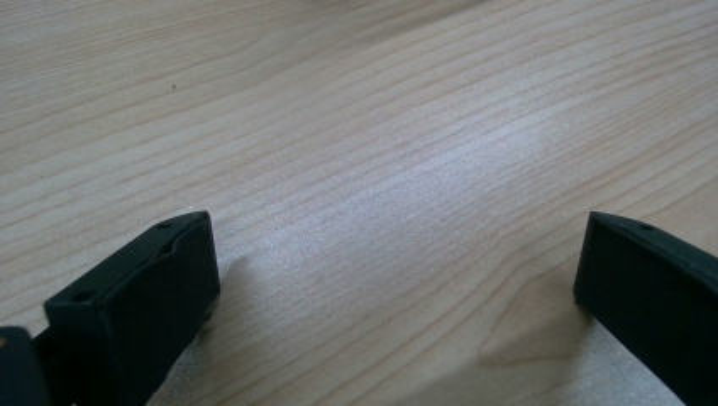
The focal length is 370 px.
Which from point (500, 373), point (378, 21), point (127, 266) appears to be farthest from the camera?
point (378, 21)

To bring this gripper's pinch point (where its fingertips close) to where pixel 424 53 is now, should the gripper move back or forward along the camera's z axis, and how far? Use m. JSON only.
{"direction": "forward", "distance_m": 0.021}

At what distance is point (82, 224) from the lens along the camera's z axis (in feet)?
0.343

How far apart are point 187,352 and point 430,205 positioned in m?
0.075

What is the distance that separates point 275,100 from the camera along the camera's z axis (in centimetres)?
12.5

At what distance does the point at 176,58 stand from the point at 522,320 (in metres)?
0.142

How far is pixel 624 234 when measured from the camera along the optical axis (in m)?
0.072

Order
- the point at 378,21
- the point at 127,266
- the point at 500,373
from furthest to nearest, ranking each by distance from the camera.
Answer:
the point at 378,21
the point at 500,373
the point at 127,266

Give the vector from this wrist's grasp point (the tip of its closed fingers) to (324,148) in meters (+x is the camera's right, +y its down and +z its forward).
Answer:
(-0.021, -0.025, 0.003)

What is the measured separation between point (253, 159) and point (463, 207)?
0.214 feet

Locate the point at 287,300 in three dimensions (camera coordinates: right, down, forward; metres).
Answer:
(-0.019, 0.025, 0.095)

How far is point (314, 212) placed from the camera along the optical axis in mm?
106

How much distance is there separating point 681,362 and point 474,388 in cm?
4.0

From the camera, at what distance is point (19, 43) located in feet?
0.450

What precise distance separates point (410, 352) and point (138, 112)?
0.376 ft

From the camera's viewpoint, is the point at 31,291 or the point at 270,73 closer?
the point at 31,291

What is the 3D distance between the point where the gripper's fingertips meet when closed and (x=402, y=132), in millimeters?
31

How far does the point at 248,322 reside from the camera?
0.093m

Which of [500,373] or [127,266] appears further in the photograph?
[500,373]

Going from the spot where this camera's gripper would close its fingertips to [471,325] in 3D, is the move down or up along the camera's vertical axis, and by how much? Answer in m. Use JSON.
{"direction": "down", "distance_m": 0.023}

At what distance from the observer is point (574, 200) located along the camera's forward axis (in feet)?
0.355

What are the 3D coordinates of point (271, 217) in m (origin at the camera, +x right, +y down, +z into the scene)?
(-0.025, 0.004, 0.106)

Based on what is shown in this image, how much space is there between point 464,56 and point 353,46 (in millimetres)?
41

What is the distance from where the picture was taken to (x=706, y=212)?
0.106 meters

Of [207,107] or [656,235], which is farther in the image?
[207,107]

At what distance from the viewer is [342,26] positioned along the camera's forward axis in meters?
0.142

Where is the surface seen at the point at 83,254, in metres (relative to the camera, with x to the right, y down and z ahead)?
(-0.076, 0.014, 0.101)
